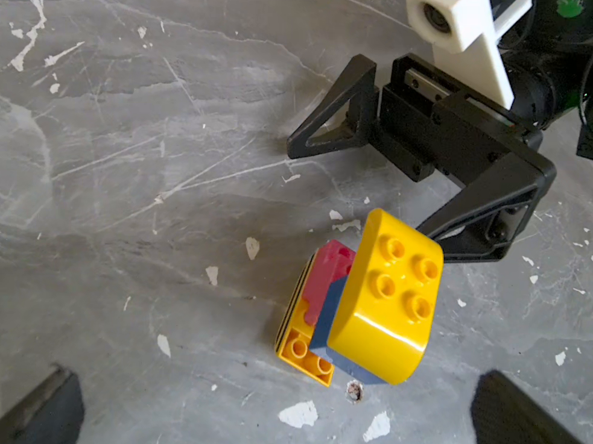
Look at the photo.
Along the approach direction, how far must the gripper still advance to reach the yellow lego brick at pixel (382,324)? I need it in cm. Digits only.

5.4

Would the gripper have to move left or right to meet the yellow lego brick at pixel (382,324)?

right

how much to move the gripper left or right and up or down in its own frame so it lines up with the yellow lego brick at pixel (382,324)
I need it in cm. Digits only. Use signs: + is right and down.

4.4, 3.7

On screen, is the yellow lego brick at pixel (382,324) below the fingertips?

no

